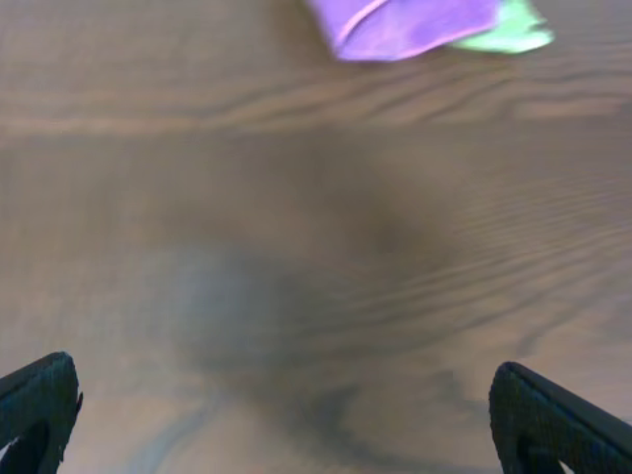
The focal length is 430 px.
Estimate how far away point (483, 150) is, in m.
0.319
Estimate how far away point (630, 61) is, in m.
0.386
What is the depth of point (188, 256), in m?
0.256
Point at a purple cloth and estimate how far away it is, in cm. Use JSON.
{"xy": [379, 30], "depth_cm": 33.2}
